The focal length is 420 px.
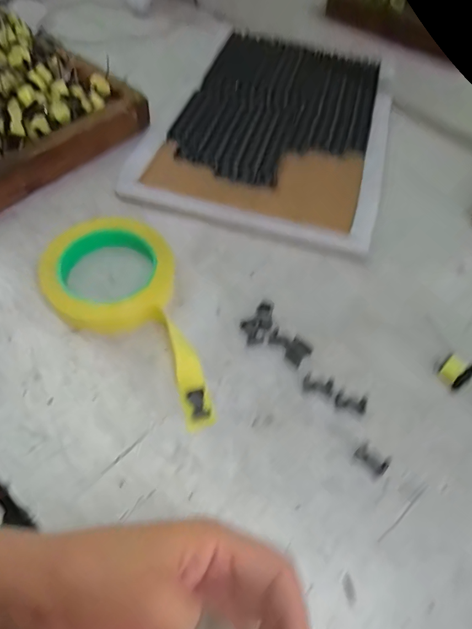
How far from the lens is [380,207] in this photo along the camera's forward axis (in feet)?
1.404

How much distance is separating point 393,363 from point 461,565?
14.4 centimetres

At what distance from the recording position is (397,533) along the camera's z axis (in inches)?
11.00

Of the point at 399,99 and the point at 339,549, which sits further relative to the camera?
the point at 399,99

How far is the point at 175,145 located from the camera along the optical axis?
1.517 ft

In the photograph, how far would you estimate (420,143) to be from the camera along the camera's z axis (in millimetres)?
488

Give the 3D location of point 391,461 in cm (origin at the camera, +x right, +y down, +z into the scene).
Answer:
(11.0, 10.4, 29.7)

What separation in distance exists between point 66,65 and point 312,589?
52.1cm

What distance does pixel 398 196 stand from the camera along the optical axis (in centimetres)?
43.7

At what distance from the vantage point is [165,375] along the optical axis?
0.323 m

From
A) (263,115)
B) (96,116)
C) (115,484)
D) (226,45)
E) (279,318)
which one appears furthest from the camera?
(226,45)

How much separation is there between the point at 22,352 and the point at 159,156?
0.832 feet

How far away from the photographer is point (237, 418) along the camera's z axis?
1.021 ft

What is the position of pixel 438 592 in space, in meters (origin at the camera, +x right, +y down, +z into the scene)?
(0.128, 0.176, 0.264)

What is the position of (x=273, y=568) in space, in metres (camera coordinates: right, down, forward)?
(0.018, 0.121, 0.198)

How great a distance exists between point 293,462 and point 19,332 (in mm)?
239

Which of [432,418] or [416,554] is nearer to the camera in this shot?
[416,554]

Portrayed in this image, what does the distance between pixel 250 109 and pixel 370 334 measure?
315mm

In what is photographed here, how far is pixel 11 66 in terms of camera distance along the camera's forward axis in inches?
16.54

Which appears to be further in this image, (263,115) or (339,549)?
(263,115)

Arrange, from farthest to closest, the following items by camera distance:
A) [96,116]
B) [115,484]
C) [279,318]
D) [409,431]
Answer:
[96,116] > [279,318] > [409,431] > [115,484]

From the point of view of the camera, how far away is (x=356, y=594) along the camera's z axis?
0.847ft

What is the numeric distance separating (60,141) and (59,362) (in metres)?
0.224
